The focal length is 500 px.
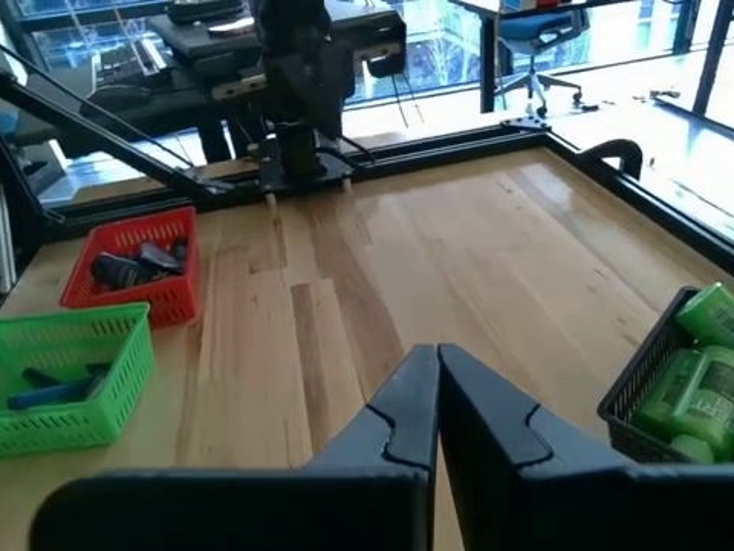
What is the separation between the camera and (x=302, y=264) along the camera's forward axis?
55.5cm

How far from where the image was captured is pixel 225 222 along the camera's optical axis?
2.171 feet

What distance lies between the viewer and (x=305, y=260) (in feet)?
1.838

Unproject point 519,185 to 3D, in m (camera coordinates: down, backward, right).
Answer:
(-0.119, -0.646, 0.203)

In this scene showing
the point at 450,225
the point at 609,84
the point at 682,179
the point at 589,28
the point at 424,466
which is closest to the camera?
the point at 424,466

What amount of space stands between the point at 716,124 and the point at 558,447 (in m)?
3.521

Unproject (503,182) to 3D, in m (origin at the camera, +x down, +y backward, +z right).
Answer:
(-0.125, -0.655, 0.185)

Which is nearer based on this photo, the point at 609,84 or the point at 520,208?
the point at 520,208

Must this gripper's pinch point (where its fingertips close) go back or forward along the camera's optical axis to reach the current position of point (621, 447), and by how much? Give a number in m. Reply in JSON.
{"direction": "forward", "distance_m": 0.181}

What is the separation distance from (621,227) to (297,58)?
38.4cm

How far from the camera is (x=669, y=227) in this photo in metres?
0.514

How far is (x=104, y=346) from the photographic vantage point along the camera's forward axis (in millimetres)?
443

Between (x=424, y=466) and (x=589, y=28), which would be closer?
(x=424, y=466)

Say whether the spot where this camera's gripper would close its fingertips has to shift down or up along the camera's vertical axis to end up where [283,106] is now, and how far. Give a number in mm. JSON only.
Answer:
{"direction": "up", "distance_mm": 167}

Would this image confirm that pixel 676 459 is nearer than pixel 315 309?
Yes

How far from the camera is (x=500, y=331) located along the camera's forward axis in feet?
1.398

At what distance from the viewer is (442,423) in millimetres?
88

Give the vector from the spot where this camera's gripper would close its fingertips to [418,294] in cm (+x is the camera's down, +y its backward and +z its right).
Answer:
(0.0, -37.6, 3.4)

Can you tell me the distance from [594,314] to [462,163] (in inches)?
14.42

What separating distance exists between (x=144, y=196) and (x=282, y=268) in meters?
0.285

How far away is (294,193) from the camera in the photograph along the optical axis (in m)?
0.693

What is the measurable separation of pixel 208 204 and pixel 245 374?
1.115ft

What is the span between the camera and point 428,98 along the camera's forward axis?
11.593ft

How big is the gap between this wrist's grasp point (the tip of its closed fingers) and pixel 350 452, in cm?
5.1

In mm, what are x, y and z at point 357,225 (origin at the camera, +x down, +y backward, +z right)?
(-61, -611, -11)

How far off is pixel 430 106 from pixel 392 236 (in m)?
3.130

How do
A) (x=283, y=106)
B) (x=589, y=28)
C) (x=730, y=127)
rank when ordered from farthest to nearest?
1. (x=589, y=28)
2. (x=730, y=127)
3. (x=283, y=106)
